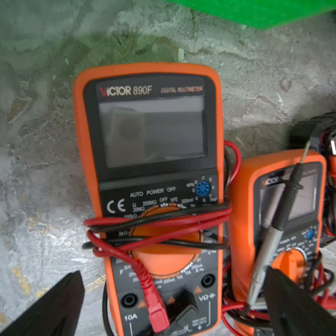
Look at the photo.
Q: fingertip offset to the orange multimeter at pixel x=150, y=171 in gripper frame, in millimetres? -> Left by 13 millimeters, up by 39 millimeters and forward by 32 millimeters.
